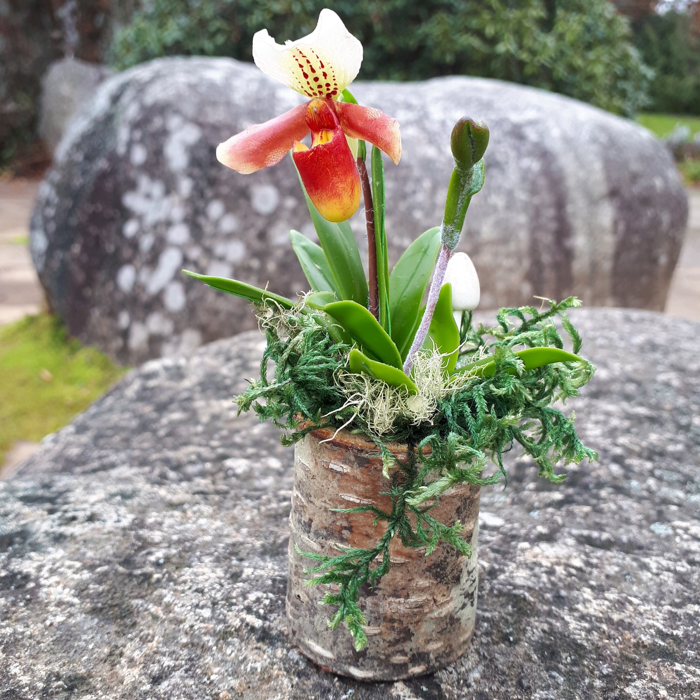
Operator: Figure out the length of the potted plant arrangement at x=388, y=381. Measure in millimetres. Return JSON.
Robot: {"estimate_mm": 174}
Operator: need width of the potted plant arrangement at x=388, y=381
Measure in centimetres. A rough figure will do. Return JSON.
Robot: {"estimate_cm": 9}
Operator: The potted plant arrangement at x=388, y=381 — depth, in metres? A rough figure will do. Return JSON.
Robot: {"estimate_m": 0.27}
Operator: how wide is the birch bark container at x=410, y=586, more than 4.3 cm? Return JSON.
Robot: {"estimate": true}
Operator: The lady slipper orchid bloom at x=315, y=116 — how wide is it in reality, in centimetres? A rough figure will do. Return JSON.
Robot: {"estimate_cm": 5}
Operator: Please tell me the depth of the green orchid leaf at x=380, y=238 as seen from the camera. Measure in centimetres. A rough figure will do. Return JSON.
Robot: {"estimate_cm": 27}
